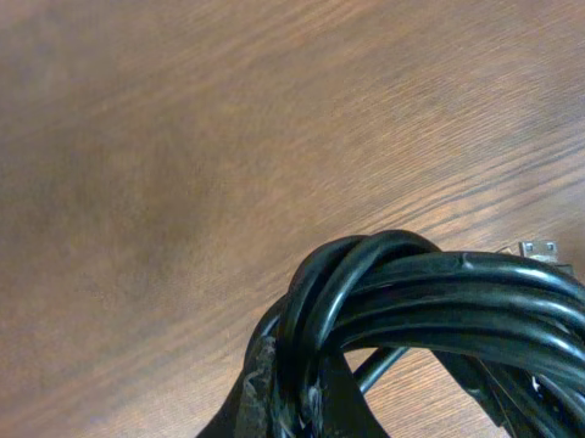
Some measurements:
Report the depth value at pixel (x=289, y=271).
roughly 26.8 centimetres
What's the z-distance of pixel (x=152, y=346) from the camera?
roughly 27.4 centimetres
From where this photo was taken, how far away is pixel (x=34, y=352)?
roughly 28.1 centimetres
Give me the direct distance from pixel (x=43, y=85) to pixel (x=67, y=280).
roughly 13.7 centimetres
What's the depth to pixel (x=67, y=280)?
roughly 27.9 centimetres
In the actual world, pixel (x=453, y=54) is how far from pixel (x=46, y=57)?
roughly 28.0 centimetres
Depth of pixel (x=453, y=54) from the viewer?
roughly 26.0 centimetres
